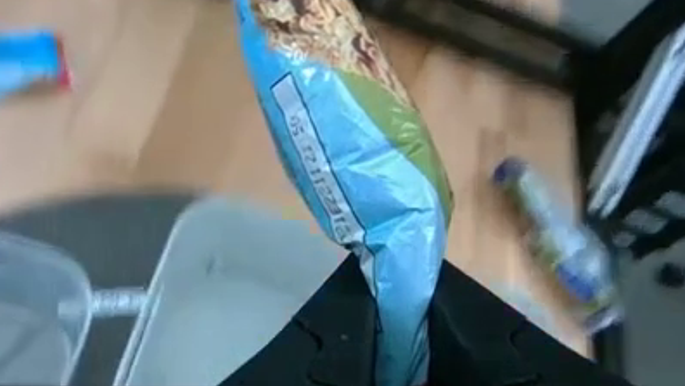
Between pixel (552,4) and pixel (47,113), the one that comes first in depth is pixel (47,113).
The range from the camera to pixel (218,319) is 31.3 centimetres.
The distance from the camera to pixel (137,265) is 31.4 centimetres.
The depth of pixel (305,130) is 8.9 centimetres.
